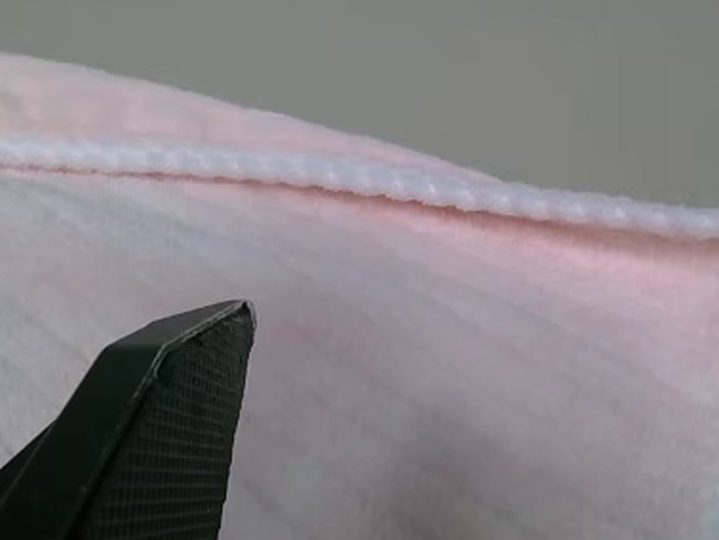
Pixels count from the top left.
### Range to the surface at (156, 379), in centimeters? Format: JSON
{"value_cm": 7.4}

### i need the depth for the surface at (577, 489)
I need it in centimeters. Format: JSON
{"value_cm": 14.0}

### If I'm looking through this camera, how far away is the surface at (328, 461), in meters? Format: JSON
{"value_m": 0.150}

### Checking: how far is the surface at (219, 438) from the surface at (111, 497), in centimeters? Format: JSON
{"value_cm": 2.9}

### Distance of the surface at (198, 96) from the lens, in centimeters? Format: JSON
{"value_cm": 26.0}

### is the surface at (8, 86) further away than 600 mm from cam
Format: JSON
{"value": false}

